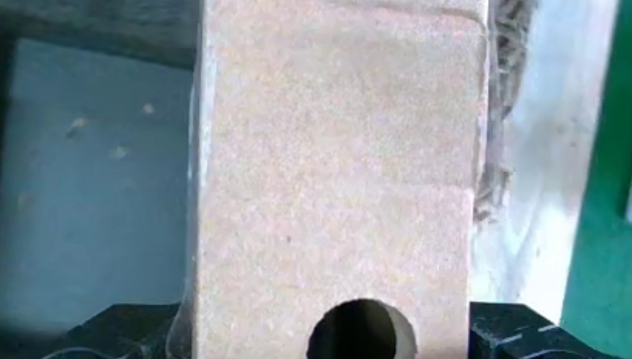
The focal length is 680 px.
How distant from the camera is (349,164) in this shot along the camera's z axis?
12.2cm

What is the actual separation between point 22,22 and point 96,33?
0.046 m

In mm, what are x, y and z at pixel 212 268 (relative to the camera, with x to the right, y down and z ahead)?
(-18, 16, 116)

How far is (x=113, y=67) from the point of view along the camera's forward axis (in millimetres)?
451

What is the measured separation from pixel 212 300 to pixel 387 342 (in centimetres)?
3.8

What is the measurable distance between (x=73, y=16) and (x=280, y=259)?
0.306 meters

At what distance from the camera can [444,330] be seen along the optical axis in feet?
0.408

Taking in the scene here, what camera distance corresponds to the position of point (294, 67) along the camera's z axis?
0.121m

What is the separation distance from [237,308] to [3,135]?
1.303ft

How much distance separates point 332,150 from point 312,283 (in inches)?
0.94

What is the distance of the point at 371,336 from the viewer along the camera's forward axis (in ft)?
0.437

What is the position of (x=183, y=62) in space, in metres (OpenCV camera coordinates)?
(-0.085, -0.073, 0.435)

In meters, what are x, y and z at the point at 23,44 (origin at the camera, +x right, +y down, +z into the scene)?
(-0.191, -0.088, 0.442)

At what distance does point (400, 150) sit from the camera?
12.3 centimetres

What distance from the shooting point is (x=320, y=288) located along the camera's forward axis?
0.120 metres

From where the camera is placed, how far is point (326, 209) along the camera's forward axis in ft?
0.396

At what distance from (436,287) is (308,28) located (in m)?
0.052

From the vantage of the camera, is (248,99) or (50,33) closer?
(248,99)

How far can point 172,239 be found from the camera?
1.569ft

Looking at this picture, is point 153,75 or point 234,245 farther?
point 153,75
